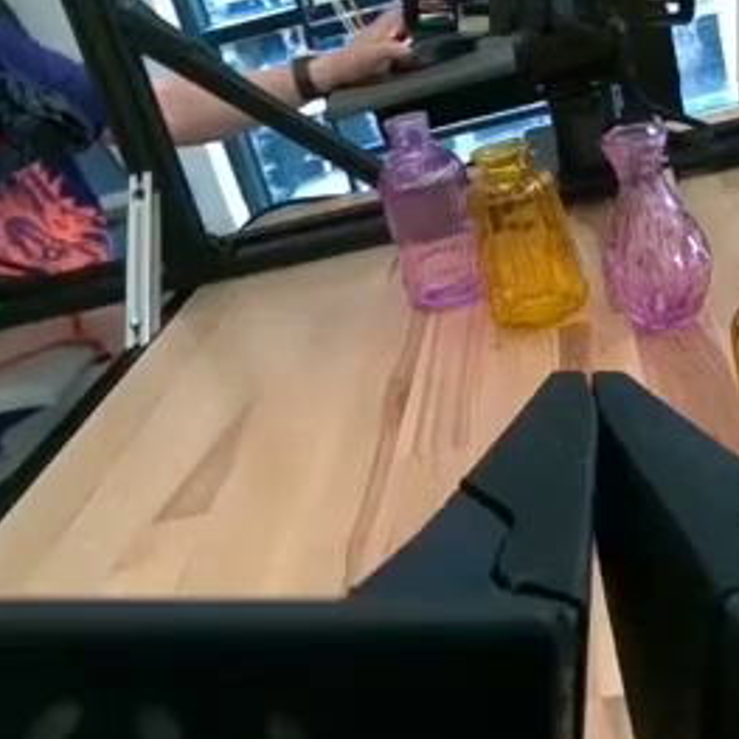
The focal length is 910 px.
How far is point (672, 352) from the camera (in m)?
0.488
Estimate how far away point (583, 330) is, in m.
0.537
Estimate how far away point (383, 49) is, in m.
1.143
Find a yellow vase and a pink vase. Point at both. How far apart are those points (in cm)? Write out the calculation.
Yellow vase: at (535, 288), depth ≈ 54.8 cm
Pink vase: at (653, 248), depth ≈ 49.9 cm
Gap in the image plane ≈ 6.7 cm
Depth gap = 54.8 - 49.9 = 4.9 cm
Straight-line distance = sqrt(gap in the image plane^2 + depth gap^2) = sqrt(6.7^2 + 4.9^2) = 8.3 cm
